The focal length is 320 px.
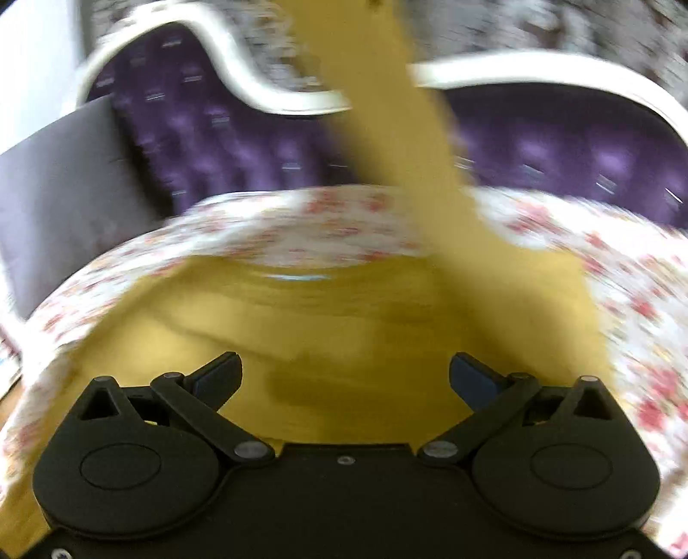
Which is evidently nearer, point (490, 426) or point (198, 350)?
point (490, 426)

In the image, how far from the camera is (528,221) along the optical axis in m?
0.27

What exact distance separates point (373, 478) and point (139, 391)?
0.07 metres

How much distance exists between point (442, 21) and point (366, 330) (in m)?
0.39

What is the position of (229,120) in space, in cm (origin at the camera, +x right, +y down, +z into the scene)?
(-21.6, -29.6, 50.8)

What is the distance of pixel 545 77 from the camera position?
0.838 feet

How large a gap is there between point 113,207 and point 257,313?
1.457 ft

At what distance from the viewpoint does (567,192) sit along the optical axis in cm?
28.4

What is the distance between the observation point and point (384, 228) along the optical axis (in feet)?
1.06

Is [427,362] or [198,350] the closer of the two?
[427,362]

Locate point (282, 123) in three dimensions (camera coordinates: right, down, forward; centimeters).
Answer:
(-10.7, -26.1, 47.8)

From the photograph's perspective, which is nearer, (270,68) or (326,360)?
(326,360)

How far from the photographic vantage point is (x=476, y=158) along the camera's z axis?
328 millimetres

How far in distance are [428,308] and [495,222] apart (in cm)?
13.7

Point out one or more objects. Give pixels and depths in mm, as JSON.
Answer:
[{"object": "floral sheet", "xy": [301, 228], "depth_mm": 351}]

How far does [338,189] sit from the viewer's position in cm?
38.0

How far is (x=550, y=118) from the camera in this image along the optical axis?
26.3 centimetres

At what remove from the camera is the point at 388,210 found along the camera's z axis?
13.38 inches
